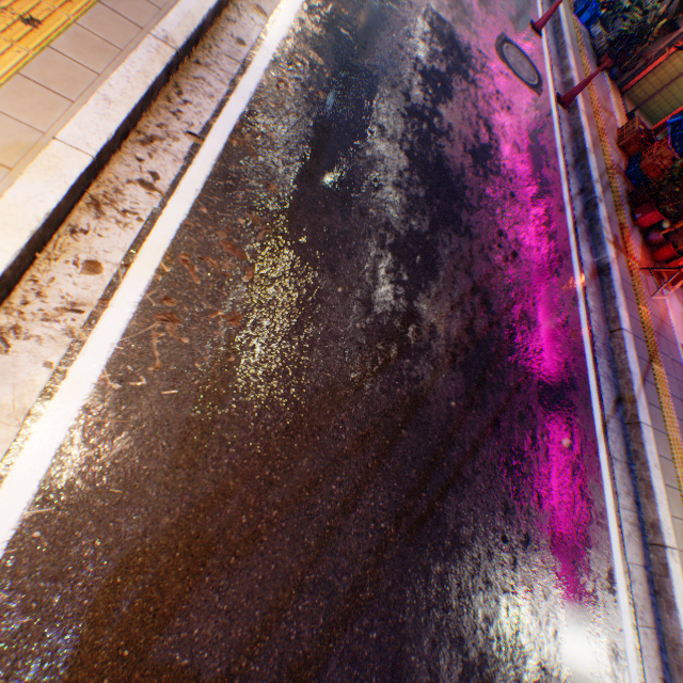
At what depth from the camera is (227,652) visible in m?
1.91

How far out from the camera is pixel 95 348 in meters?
2.08

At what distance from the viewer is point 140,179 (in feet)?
8.34

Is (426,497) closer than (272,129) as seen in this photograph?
Yes

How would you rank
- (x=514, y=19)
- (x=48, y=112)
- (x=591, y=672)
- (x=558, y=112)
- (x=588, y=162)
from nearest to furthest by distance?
(x=48, y=112) < (x=591, y=672) < (x=588, y=162) < (x=558, y=112) < (x=514, y=19)

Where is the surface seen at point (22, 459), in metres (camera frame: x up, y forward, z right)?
(-0.61, 1.78, -1.66)

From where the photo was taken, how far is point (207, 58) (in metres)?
3.23

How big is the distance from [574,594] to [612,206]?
21.3 ft

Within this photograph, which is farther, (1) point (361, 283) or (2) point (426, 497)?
(1) point (361, 283)

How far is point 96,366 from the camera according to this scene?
2057 millimetres

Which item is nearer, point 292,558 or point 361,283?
point 292,558

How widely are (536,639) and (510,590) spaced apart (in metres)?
0.43

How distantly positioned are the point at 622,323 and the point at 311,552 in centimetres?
537

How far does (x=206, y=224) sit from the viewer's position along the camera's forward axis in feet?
8.82

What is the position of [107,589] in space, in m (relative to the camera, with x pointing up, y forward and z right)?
(-1.28, 1.77, -1.21)

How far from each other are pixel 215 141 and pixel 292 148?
0.76 metres

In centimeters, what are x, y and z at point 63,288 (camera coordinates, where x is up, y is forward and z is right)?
(32, 209, -170)

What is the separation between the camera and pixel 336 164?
11.8 ft

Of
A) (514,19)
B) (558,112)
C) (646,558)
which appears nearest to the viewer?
(646,558)

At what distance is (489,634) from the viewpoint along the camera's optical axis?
2.67 metres

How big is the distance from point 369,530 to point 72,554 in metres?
1.78

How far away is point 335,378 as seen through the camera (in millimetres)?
2775

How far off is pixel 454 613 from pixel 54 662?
2.48 m
